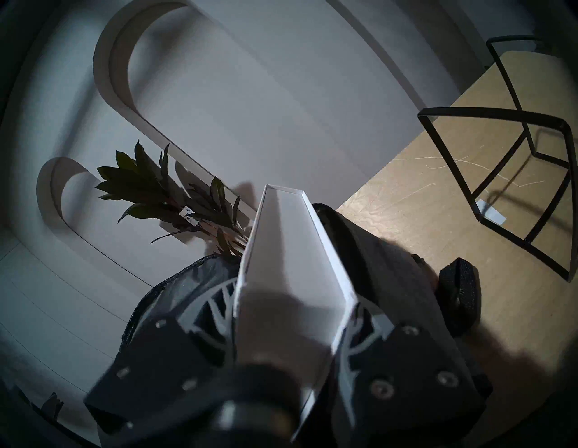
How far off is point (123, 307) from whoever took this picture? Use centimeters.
187.8 centimeters or so.
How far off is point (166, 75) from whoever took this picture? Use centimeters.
128.6 centimeters or so.
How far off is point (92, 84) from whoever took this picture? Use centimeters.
108.8 centimeters or so.
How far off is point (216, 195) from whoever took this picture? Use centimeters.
140.6 centimeters or so.
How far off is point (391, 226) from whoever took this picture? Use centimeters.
30.8 centimeters or so.
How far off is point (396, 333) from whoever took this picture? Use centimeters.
7.0 centimeters or so.
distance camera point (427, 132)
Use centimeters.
Point (427, 132) sits about 16.4 centimeters away.
